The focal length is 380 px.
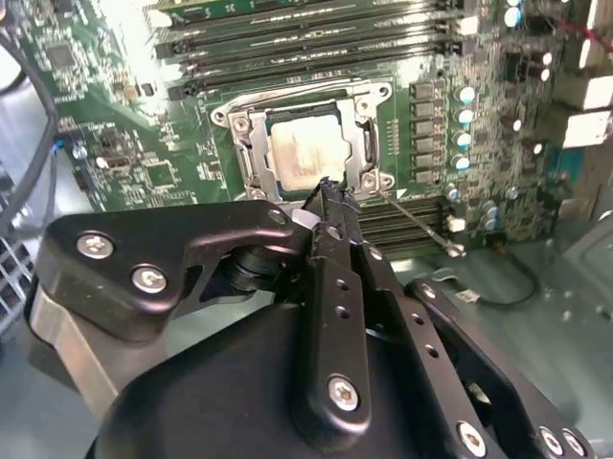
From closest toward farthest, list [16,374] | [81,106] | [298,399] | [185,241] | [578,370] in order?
[298,399], [185,241], [578,370], [81,106], [16,374]

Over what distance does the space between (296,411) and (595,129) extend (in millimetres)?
221

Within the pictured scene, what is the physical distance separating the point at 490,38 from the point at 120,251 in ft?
0.70

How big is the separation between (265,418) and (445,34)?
0.20 metres

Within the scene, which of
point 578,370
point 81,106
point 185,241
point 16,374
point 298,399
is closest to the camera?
point 298,399

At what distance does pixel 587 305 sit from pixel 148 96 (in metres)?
0.26

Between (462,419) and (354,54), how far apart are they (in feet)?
0.60

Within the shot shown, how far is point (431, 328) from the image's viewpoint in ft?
0.30

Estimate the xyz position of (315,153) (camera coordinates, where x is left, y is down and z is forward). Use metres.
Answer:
(-0.006, -0.043, 0.222)

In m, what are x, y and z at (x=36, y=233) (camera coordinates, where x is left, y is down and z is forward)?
(0.188, 0.004, 0.265)

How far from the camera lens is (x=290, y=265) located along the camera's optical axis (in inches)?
4.46

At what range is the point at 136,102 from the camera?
0.21 metres

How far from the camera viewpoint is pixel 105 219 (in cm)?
7.6

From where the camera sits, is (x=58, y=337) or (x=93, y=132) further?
(x=93, y=132)

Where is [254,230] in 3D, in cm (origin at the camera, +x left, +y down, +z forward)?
(1.3, 0.1, 10.1)

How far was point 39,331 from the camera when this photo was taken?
7.1 cm

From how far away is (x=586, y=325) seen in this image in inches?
7.76

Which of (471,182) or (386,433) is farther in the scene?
(471,182)

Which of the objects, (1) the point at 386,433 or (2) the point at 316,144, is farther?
(2) the point at 316,144

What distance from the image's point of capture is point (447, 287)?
0.812 feet

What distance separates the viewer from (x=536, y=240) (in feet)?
0.87

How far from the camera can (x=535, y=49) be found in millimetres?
202

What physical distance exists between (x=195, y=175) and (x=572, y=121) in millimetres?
211
